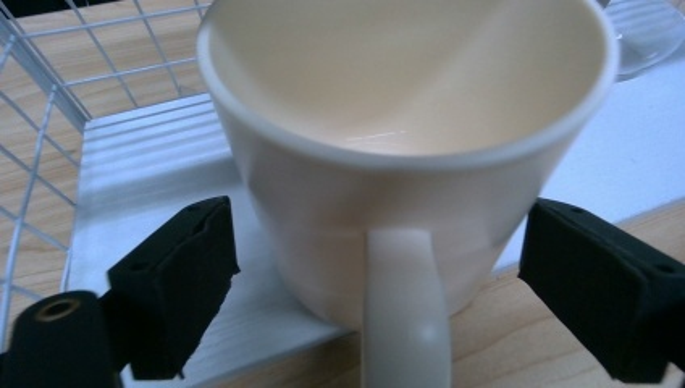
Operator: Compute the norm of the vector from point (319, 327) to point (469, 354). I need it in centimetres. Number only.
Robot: 5.9
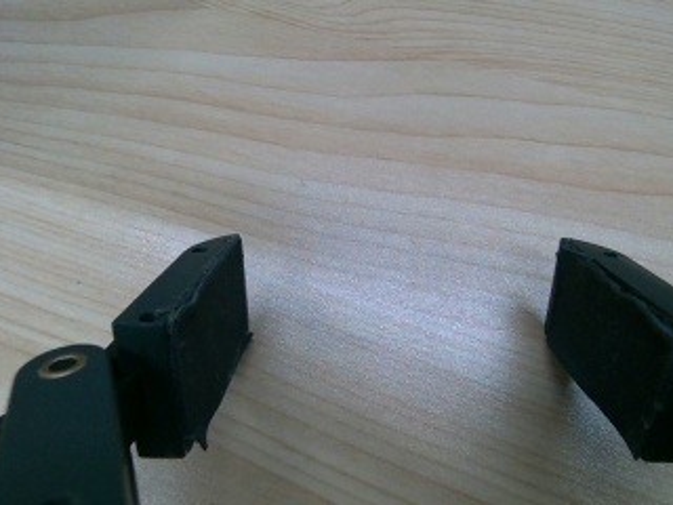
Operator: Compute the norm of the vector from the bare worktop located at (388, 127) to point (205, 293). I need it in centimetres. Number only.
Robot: 8.3
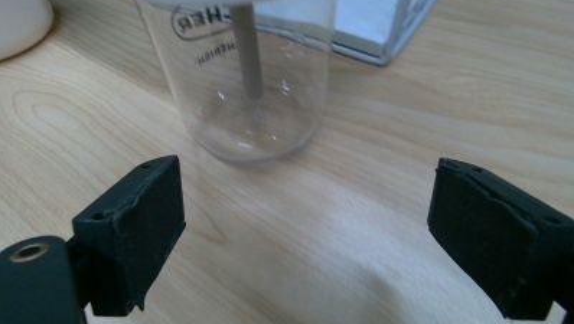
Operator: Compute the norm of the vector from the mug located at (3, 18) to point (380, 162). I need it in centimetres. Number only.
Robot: 25.8
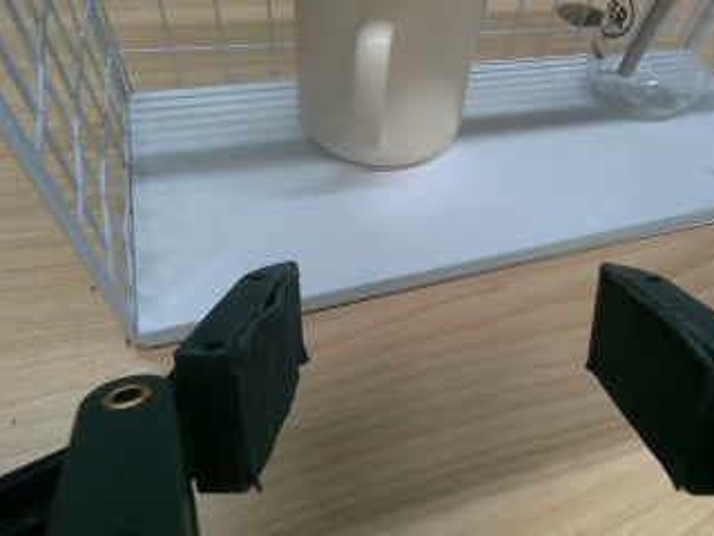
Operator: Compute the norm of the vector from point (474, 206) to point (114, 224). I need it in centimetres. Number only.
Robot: 16.4
